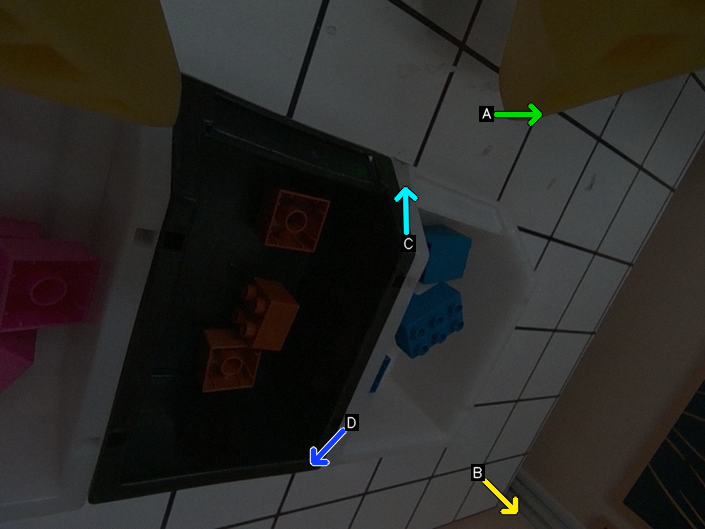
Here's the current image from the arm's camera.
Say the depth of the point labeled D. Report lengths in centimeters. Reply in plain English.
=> Its depth is about 24.6 cm.
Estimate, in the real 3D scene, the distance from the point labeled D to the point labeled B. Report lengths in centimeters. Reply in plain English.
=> 56.3 cm
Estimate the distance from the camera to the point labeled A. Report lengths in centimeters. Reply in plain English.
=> The depth is 8.5 cm.
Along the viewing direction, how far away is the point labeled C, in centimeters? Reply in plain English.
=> I'd say 24.2 cm.
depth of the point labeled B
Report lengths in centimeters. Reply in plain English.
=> Maybe 66.0 cm.
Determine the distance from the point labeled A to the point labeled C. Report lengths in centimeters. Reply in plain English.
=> It comes to 15.8 cm.
